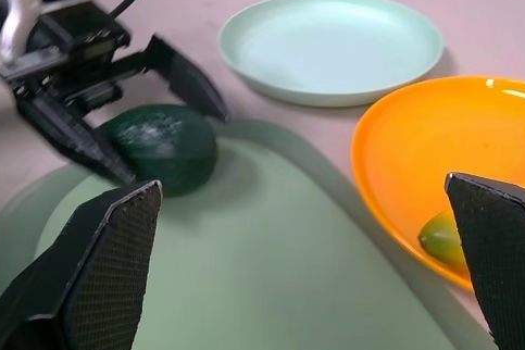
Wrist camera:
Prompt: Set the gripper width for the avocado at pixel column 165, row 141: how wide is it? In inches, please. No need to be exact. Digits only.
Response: 2

